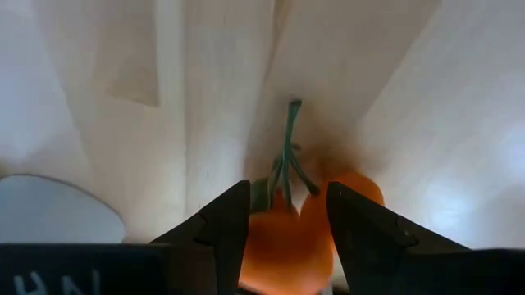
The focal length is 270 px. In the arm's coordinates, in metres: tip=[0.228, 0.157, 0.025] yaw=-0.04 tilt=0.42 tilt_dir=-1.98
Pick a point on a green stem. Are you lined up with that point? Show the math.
Green stem: pixel (286, 152)
Spot straight below the gripper: (296, 139)
Offset right in the image ≈ -0.005 m
Offset up in the image ≈ -0.007 m
Image right, in the arm's axes = (cos(yaw), sin(yaw)) = (cos(-0.04), sin(-0.04)) = (0.999, -0.040)
Image up, in the arm's axes = (-sin(yaw), cos(yaw)) = (0.040, 0.999)
Move = offset right · image right + offset up · image up = -0.005 · (0.999, -0.040) + (-0.007) · (0.040, 0.999) = (-0.005, -0.007) m
Goal = tip + move = (0.228, 0.157) + (-0.005, -0.007) = (0.223, 0.150) m
Distance to move = √((-0.005)² + (-0.007)²) = 0.009 m
Lined up (within 0.02 m)? 0.009 < 0.02, so yes
